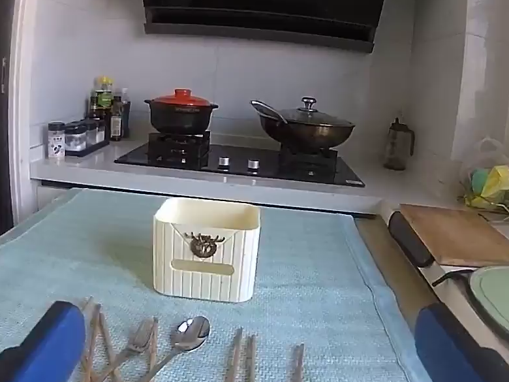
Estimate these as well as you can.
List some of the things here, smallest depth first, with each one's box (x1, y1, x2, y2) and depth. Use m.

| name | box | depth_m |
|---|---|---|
| cream plastic basket | [153, 198, 260, 302] | 0.578 |
| black wok | [251, 97, 354, 153] | 1.179 |
| black pot with red lid | [146, 88, 218, 135] | 1.246 |
| black gas stove | [116, 133, 365, 187] | 1.280 |

